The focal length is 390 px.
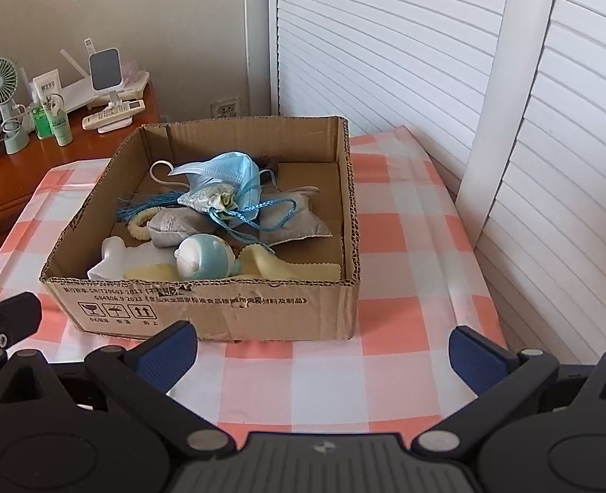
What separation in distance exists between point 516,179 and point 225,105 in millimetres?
916

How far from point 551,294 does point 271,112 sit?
0.948 metres

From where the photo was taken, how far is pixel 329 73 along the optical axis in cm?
73.3

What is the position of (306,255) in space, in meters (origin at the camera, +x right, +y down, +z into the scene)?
(0.004, 0.008, 0.360)

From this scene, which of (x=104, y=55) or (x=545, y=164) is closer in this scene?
(x=545, y=164)

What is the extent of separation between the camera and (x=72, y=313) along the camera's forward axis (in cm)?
29.4

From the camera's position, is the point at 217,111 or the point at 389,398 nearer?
the point at 389,398

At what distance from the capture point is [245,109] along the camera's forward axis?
1.107 m

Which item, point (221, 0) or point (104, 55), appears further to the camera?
point (221, 0)

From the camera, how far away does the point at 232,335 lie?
0.306 m

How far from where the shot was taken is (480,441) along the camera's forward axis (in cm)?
5.6

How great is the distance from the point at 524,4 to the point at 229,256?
0.343m

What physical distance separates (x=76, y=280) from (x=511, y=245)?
420 mm

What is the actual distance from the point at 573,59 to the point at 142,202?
452mm

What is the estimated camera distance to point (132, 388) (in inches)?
2.81

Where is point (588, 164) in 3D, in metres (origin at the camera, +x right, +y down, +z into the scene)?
(0.242, -0.069, 0.262)

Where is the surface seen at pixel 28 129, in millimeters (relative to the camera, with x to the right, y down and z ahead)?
(-637, -260, 709)

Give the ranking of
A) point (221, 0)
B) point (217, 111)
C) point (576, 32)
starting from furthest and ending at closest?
point (217, 111) → point (221, 0) → point (576, 32)

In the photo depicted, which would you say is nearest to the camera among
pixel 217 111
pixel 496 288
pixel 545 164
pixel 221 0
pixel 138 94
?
pixel 545 164

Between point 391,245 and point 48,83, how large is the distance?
676 millimetres

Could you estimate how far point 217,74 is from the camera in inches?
39.14

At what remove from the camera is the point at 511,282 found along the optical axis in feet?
1.308

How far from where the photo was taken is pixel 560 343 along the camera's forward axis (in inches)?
13.57
